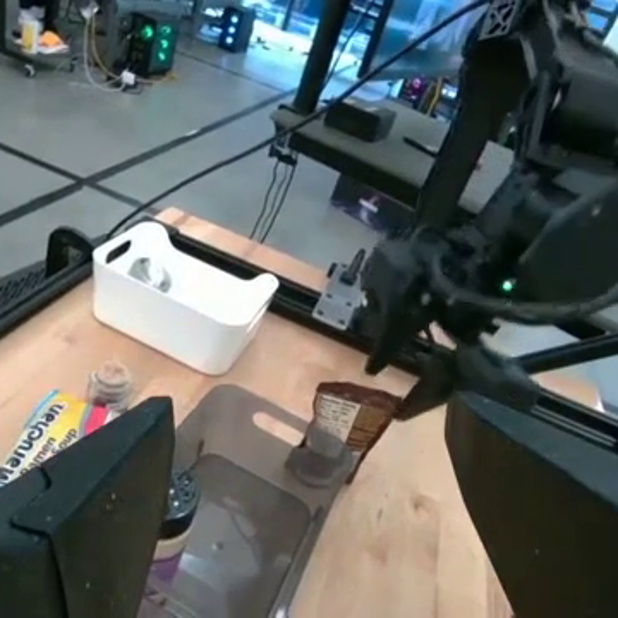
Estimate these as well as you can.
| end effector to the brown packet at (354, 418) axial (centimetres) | 34 |
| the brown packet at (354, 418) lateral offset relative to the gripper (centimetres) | right: 8 |
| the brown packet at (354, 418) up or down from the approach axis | down |
